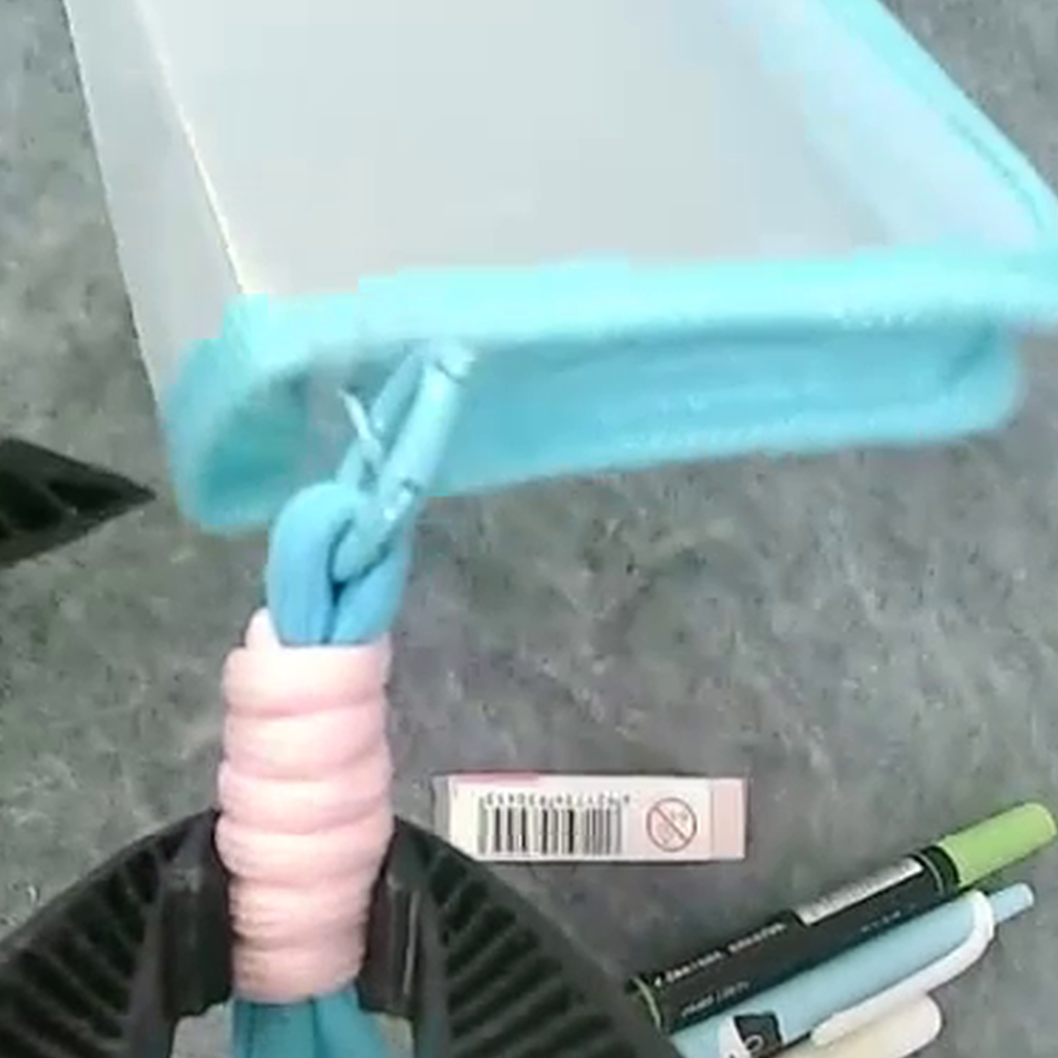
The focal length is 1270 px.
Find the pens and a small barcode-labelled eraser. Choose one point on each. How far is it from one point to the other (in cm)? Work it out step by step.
Pens: at (839, 940), depth ≈ 25.3 cm
Small barcode-labelled eraser: at (591, 819), depth ≈ 24.3 cm
Difference in the image plane ≈ 5.7 cm
Depth difference = 25.3 - 24.3 = 1.0 cm
Straight-line distance = √(difference in the image plane² + depth difference²) = √(5.7² + 1.0²) = 5.8 cm
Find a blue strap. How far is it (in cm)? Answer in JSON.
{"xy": [317, 557], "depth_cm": 11.8}
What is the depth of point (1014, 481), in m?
0.28
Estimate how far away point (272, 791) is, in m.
0.12
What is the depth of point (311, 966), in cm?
12.5
